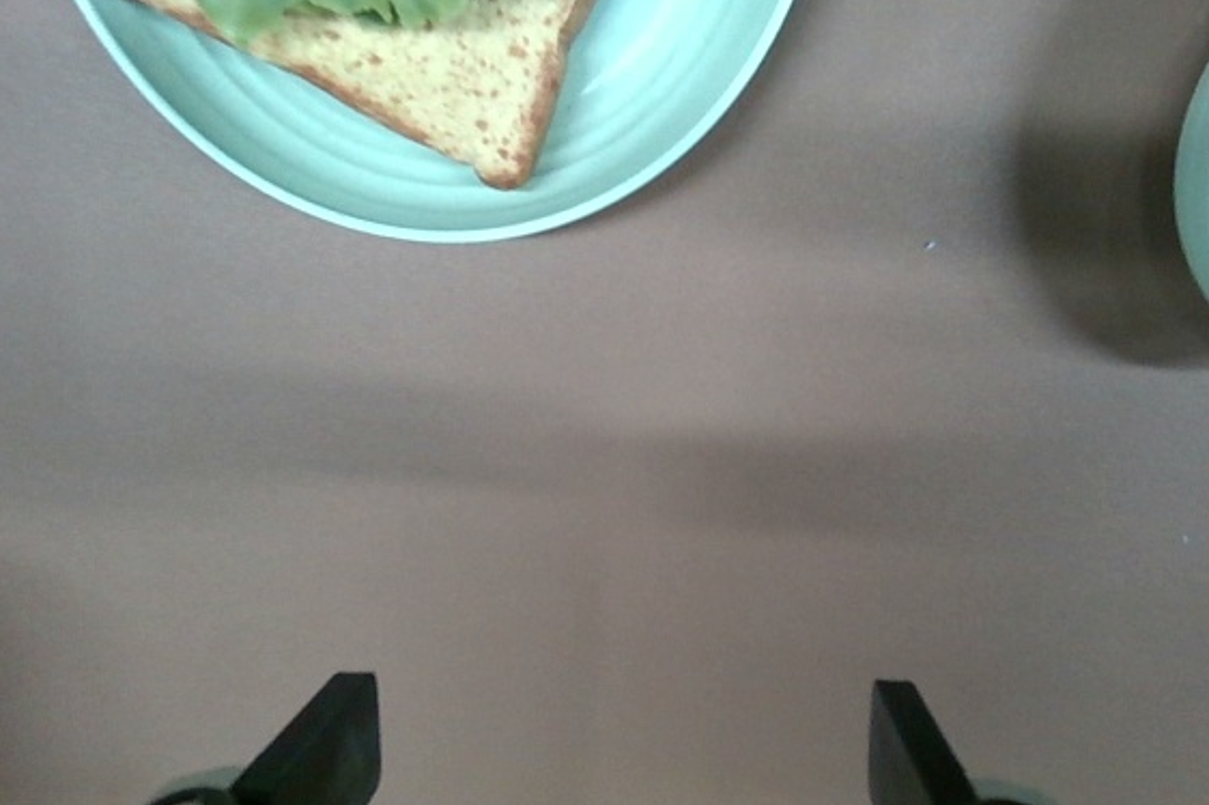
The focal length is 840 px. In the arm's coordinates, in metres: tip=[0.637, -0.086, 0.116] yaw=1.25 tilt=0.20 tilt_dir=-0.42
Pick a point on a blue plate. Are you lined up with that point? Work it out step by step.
Blue plate: pixel (678, 35)
Going straight down, the gripper lands at: (653, 496)
Error right in the image: about 0.012 m
Error up in the image: about 0.140 m
Image right, in the arm's axes = (cos(yaw), sin(yaw)) = (cos(1.25), sin(1.25)) = (0.315, 0.949)
Image up, in the arm's axes = (-sin(yaw), cos(yaw)) = (-0.949, 0.315)
Move = error right * image right + error up * image up = 0.012 * (0.315, 0.949) + 0.140 * (-0.949, 0.315) = (-0.129, 0.055) m
New position = tip + move = (0.637, -0.086) + (-0.129, 0.055) = (0.508, -0.031) m
Length of the move = sqrt((-0.129)^2 + 0.055^2) = 0.140 m
Lined up (within 0.02 m)? 0.140 >= 0.02, so no
